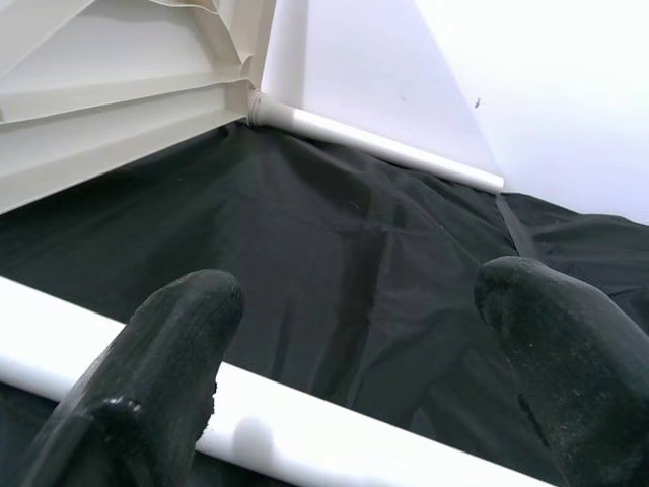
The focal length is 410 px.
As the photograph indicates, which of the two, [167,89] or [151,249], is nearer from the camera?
[151,249]

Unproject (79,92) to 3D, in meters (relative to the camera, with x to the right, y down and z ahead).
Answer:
(-0.170, -0.101, 0.289)

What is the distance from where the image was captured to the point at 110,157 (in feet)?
1.092

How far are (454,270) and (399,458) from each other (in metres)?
0.189

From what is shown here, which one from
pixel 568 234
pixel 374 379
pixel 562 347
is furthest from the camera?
pixel 568 234

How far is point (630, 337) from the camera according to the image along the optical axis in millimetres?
62

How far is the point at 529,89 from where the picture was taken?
0.526 meters

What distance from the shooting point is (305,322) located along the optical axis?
0.236 metres

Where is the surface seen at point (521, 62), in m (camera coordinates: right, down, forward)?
(0.255, -0.222, 0.518)

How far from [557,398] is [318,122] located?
54.6cm

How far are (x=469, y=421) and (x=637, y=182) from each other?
49.5 cm

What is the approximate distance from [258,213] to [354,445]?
207mm

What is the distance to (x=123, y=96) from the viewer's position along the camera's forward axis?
327 mm

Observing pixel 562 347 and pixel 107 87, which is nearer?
pixel 562 347

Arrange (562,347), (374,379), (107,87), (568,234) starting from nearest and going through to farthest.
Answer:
(562,347), (374,379), (107,87), (568,234)

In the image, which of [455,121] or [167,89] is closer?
[167,89]

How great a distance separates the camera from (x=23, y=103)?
25.0cm

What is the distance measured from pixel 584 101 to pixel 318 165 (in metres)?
0.352

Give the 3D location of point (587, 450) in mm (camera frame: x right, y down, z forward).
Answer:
(42, 34, 65)

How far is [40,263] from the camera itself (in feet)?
0.696

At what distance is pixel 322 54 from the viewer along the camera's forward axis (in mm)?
572

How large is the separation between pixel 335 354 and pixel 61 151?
9.46 inches

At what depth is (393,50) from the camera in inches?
21.72
